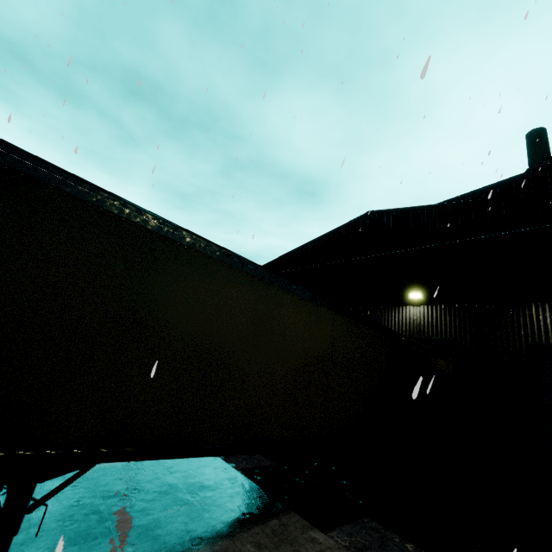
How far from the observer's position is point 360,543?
485 cm

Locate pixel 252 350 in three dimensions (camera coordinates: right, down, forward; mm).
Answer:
(-378, 1188, 4395)

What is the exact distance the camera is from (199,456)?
3643 mm

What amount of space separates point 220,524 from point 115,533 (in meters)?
1.36

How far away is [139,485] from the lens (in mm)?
4711

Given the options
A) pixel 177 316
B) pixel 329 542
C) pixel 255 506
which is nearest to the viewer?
pixel 177 316

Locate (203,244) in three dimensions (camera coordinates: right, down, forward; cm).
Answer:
(-106, -46, 402)

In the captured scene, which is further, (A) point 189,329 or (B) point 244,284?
(B) point 244,284

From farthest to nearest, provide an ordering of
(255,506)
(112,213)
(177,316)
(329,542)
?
(255,506)
(329,542)
(177,316)
(112,213)

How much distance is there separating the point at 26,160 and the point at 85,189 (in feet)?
1.76

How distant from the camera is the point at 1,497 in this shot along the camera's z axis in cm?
396

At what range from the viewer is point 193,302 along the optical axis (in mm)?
3824

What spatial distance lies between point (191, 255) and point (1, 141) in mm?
2163

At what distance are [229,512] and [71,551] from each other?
2.03 metres

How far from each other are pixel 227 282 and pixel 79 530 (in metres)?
3.66

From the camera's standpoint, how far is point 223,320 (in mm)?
4109

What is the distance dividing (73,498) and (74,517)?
51 centimetres

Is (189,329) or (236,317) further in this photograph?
(236,317)

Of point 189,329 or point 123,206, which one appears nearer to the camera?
point 123,206

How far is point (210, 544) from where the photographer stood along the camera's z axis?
355cm

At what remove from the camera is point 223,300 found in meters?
4.15

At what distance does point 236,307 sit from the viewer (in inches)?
169

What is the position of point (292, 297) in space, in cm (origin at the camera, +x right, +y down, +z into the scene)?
(31, 41, 513)
